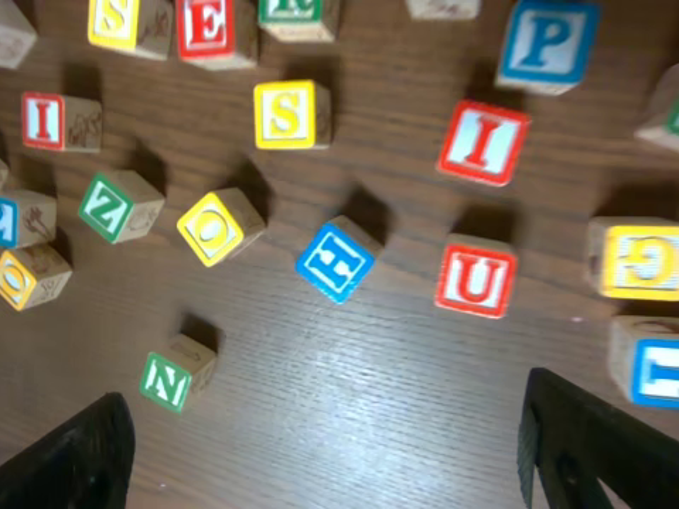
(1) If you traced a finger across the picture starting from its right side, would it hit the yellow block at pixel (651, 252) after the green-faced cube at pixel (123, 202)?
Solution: No
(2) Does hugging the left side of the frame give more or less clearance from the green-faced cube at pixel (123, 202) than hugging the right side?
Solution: Less
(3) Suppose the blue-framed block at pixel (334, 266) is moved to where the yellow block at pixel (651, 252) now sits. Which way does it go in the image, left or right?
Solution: Right
